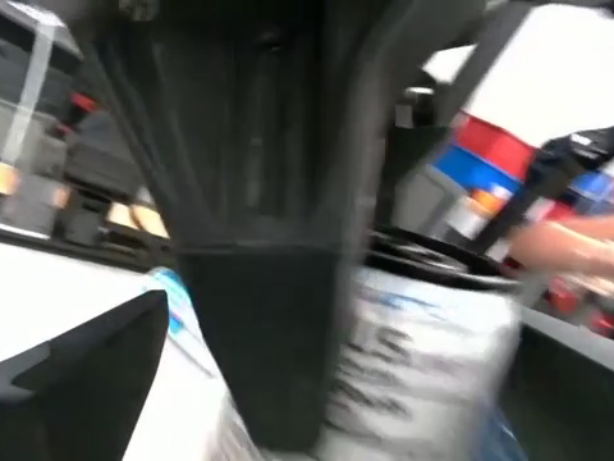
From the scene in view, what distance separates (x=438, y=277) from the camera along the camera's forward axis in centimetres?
7.4

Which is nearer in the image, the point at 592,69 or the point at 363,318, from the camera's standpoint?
the point at 363,318

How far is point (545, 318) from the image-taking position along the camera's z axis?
3.54 inches

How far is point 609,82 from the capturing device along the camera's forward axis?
8.437 ft

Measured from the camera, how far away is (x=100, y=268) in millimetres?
463

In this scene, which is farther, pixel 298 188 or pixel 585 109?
pixel 585 109

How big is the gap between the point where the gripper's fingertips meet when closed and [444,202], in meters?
1.173

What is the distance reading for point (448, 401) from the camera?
0.245ft

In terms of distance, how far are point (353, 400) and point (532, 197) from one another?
1.045m

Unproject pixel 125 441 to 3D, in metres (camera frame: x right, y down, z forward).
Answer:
(-0.037, 0.043, 0.082)

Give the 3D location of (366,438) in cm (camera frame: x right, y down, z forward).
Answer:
(1.1, 3.7, 7.5)

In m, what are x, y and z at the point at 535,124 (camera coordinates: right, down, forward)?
(1.430, -0.664, 2.709)

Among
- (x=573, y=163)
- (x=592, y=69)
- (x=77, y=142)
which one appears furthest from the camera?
(x=592, y=69)

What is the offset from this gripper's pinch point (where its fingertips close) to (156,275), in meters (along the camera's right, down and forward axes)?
(-0.166, 0.029, 0.330)

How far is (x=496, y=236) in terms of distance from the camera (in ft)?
3.229

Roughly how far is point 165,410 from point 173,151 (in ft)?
1.179

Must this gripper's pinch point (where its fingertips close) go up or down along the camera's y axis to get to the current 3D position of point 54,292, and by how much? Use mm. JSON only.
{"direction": "down", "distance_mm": 42}

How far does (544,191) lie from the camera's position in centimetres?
98.3

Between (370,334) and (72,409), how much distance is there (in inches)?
1.99

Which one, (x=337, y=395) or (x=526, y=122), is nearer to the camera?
(x=337, y=395)

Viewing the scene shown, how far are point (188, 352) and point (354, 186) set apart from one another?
40.3 cm

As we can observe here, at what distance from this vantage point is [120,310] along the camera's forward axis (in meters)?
0.087

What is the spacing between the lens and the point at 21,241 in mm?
419

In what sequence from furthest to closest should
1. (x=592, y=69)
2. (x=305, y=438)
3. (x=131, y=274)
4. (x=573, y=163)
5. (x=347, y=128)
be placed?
1. (x=592, y=69)
2. (x=573, y=163)
3. (x=131, y=274)
4. (x=305, y=438)
5. (x=347, y=128)

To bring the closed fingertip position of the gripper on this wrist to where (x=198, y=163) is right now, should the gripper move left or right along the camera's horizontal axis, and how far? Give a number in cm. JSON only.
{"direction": "left", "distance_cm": 1.8}

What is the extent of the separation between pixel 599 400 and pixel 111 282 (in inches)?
18.57
